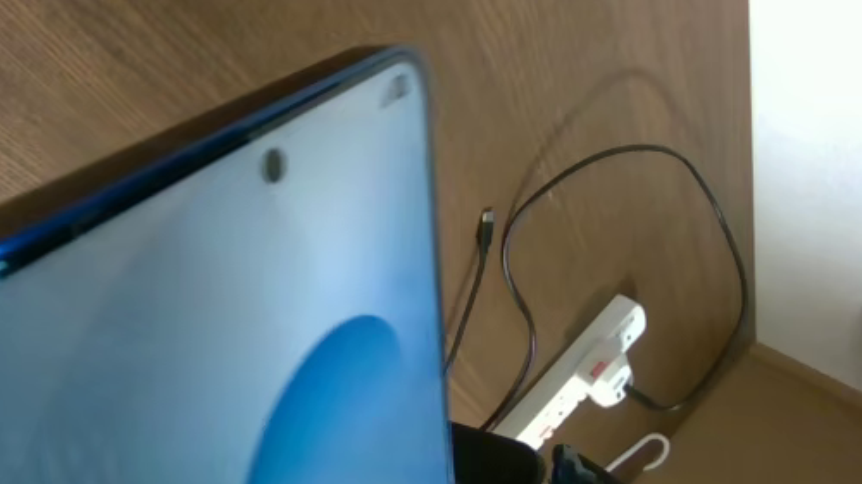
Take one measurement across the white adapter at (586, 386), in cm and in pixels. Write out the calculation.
Real span ≈ 6.5 cm
Endpoints: (557, 360), (607, 405)
Apparent span = √((607 − 557)² + (405 − 360)²) = 67 px
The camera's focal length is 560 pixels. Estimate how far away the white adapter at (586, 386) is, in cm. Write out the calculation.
Distance from the camera = focal length × real span ÷ apparent span = 560 × 6.5 ÷ 67 = 54.3 cm
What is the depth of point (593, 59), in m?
0.407
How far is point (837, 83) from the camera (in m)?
0.474
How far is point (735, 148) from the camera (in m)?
0.581
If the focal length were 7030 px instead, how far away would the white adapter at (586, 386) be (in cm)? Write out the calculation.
Distance from the camera = focal length × real span ÷ apparent span = 7030 × 6.5 ÷ 67 = 682.0 cm
